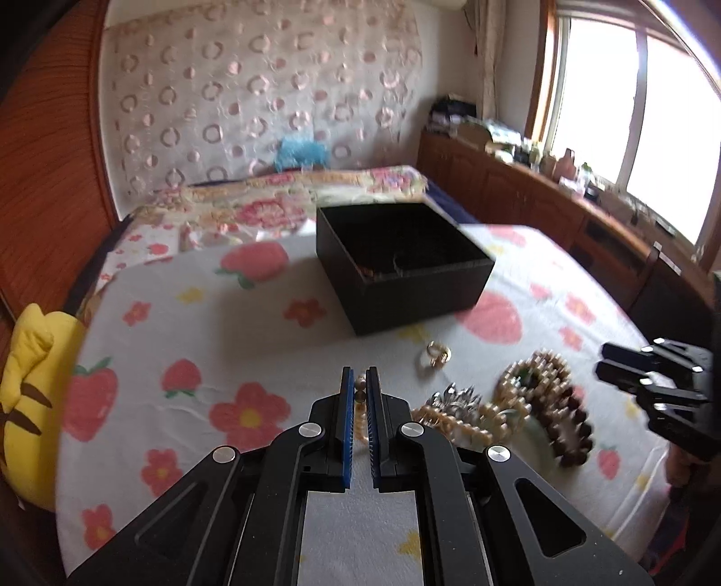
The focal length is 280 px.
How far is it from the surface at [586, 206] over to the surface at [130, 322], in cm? 157.8 cm.
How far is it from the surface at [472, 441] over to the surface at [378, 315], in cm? 11.3 cm.
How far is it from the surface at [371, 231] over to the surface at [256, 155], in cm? 186.9 cm.
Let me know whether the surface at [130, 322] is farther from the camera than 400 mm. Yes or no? No.
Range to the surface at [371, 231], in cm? 29.6 cm.
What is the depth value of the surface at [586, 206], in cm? 93.4 cm.
